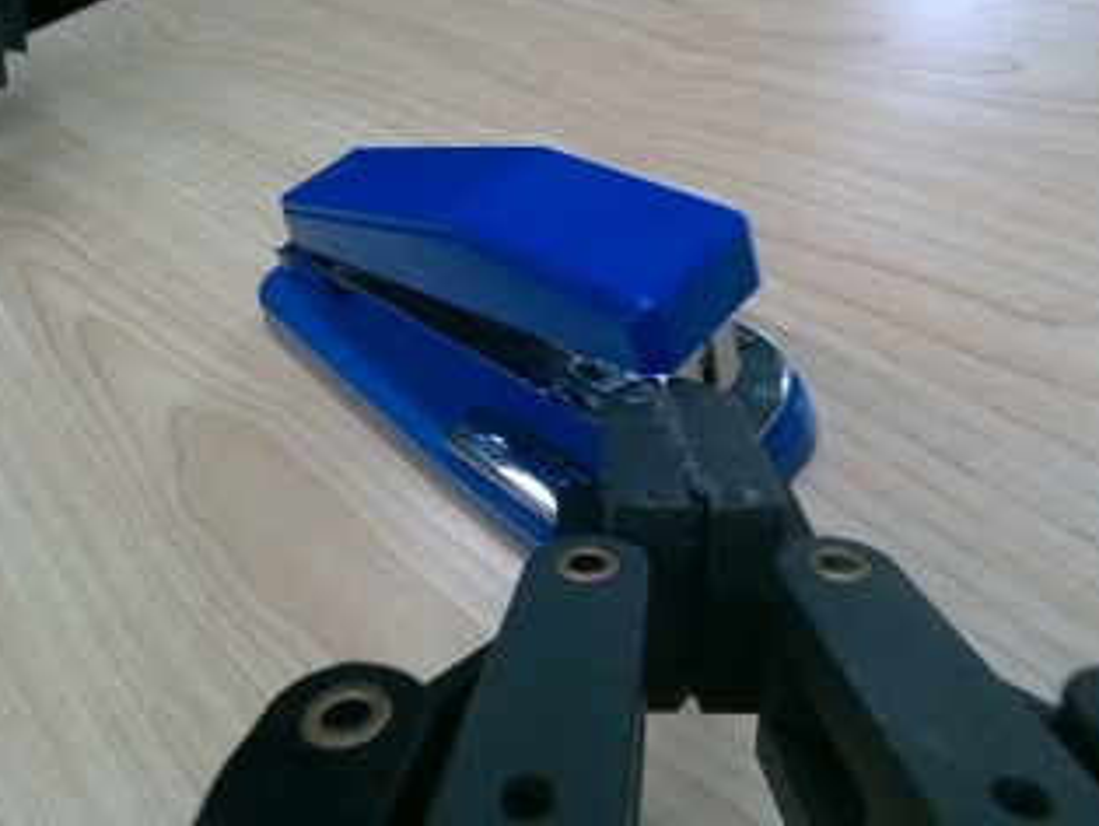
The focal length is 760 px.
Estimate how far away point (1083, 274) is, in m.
0.160
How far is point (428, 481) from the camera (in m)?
0.153
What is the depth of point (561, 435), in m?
0.128
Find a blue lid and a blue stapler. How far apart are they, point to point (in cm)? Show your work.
Blue lid: at (547, 239), depth ~ 9.8 cm
Blue stapler: at (498, 281), depth ~ 10.5 cm
Offset across the image ~ 0.8 cm
Depth offset = 10.5 - 9.8 = 0.7 cm
Straight-line distance = sqrt(offset across the image**2 + depth offset**2) = sqrt(0.8**2 + 0.7**2) = 1.1 cm
